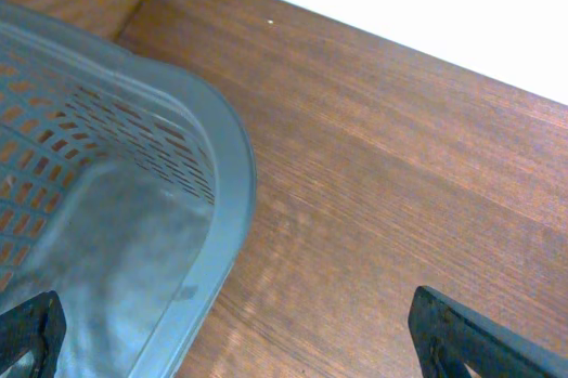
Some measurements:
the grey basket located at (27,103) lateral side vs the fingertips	left
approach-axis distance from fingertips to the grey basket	0.258 m
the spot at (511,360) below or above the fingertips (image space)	below
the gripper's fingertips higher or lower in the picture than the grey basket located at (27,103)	lower
